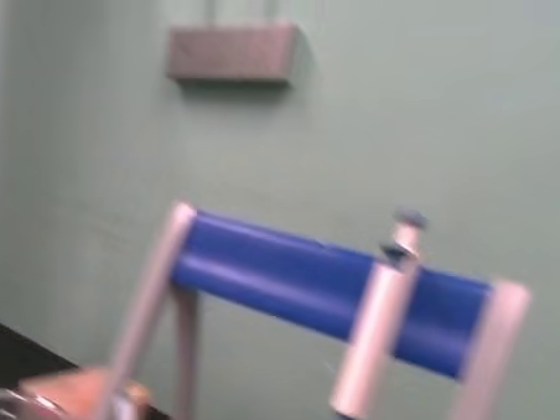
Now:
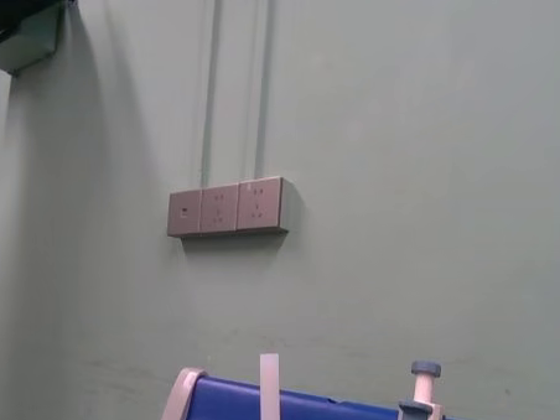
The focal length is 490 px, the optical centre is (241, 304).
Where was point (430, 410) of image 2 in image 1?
[405, 252]
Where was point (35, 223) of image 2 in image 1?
[18, 47]
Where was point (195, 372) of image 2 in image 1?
[189, 208]
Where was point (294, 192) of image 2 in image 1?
[303, 42]
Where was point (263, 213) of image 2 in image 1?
[269, 62]
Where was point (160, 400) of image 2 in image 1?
[145, 248]
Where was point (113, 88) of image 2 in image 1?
out of view
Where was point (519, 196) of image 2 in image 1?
[535, 73]
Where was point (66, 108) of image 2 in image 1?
out of view
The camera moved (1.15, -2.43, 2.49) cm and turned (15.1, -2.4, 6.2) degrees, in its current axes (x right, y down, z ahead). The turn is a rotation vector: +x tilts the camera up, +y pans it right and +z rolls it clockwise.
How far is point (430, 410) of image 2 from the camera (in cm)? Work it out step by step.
Same point in image 1: (405, 252)
Lens distortion: small
Corrected for the turn = (405, 252) rotated by (-15.1, 2.4, -6.2) degrees = (429, 363)
Parallax in y = 363 − 410 = -47 px
Pixels from centre = 363 − 304 = 59 px
Depth = (focal length × move down − pixels from centre × move ahead) / parallax = (490 × (-2.43) − 59 × 2.49) / (-47) = (-1190.7 − 146.91) / (-47) = -1337.61 / (-47) = 28.5 cm
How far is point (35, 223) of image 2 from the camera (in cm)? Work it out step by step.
Same point in image 1: (18, 47)
Lens distortion: small
Corrected for the turn = (18, 47) rotated by (-15.1, 2.4, -6.2) degrees = (43, 218)
Parallax in x = 43 − 35 = 8 px, too small to triangulate
Depth ≈ 135.1 cm
